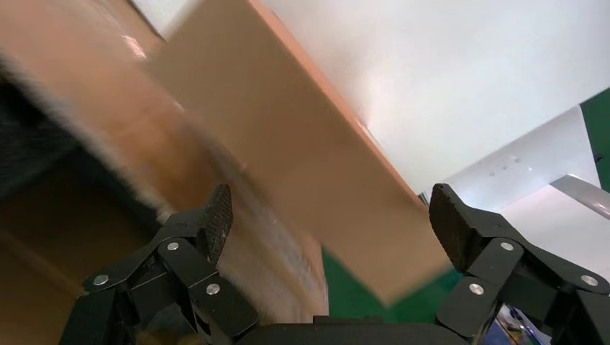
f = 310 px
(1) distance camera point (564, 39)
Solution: ~29.7 cm
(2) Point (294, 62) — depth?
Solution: ~13.6 cm
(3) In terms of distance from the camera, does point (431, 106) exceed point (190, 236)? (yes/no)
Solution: yes
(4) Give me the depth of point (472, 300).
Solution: ~8.0 cm
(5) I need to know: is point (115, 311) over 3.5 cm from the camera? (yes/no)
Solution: yes
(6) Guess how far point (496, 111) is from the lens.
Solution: ~32.8 cm
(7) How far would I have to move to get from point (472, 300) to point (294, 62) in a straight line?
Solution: ~11.0 cm
